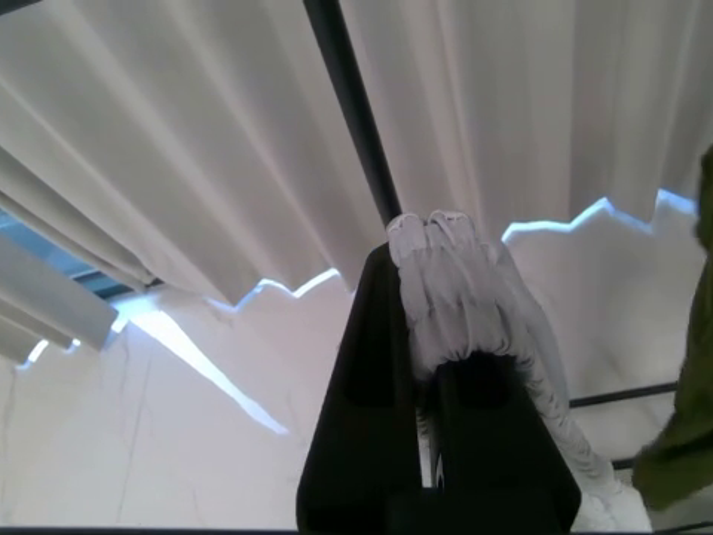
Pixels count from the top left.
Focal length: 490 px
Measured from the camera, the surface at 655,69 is 0.989 metres away.
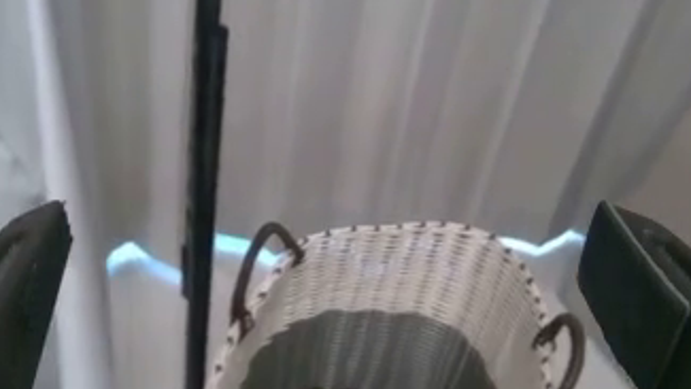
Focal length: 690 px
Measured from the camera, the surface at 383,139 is 1.414 metres away.
